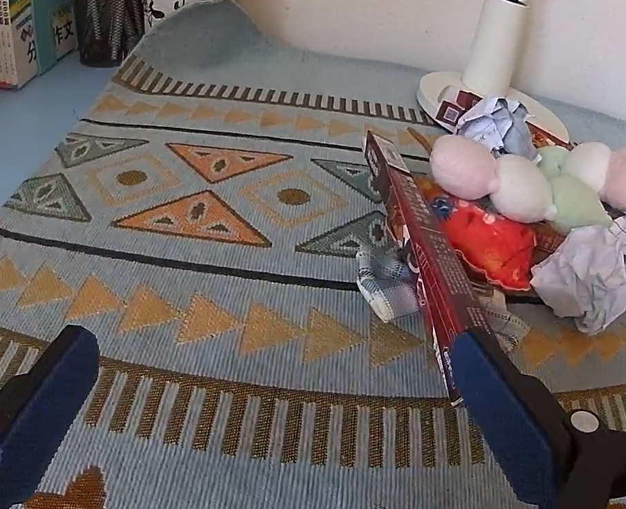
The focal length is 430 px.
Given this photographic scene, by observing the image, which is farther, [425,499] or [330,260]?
[330,260]

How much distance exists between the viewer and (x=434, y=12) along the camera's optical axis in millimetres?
396

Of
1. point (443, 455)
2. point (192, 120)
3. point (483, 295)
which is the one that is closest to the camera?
point (443, 455)

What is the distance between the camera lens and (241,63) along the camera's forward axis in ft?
1.26

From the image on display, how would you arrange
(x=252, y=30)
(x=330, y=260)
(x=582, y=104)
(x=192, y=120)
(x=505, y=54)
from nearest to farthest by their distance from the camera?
(x=330, y=260)
(x=192, y=120)
(x=505, y=54)
(x=252, y=30)
(x=582, y=104)

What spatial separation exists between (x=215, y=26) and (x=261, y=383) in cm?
32.2

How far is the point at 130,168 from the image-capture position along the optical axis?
24.9 cm

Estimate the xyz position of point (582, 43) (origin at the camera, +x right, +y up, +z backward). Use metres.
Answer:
(0.339, 0.242, -0.397)

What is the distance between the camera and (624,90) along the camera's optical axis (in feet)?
1.41

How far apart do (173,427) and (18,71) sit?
36.9cm

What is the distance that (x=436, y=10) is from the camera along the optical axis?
395 mm

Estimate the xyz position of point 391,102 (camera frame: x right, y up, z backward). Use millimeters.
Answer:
(75, 137, -370)

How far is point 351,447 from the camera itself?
0.487 feet

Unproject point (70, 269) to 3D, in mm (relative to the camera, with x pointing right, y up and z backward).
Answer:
(-118, -10, -186)

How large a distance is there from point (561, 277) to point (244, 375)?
6.15 inches

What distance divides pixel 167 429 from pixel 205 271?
0.08m

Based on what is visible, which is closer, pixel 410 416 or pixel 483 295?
pixel 410 416

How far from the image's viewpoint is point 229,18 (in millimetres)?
344

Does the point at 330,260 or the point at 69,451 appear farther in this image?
the point at 330,260

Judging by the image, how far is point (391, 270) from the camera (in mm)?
188

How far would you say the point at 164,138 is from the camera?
27.9 cm

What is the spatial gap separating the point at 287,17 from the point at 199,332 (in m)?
0.37

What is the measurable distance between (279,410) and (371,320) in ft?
0.20
